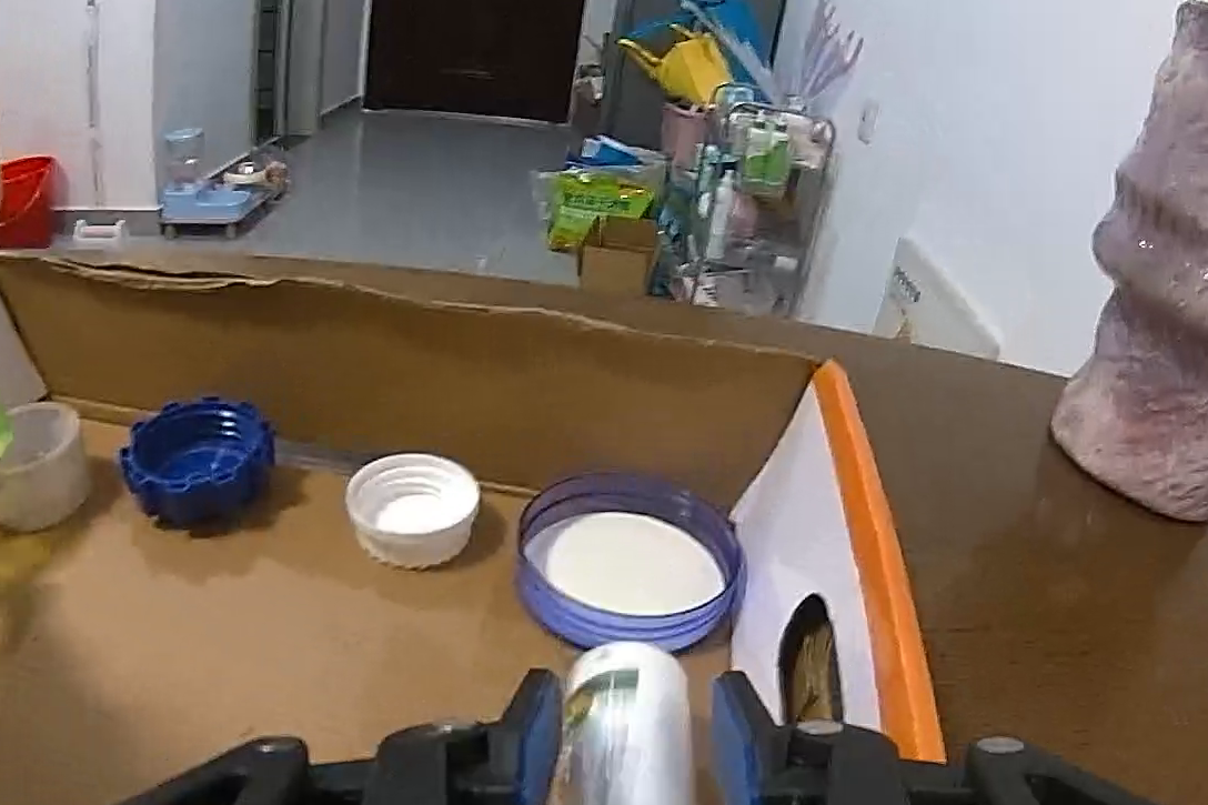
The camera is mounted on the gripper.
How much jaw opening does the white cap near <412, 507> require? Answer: Approx. 4.2 centimetres.
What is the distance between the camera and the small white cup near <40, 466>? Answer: Approx. 21.8 centimetres.
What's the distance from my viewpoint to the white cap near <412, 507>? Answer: Approx. 25.1 centimetres.
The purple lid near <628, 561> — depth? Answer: Approx. 25.3 centimetres.
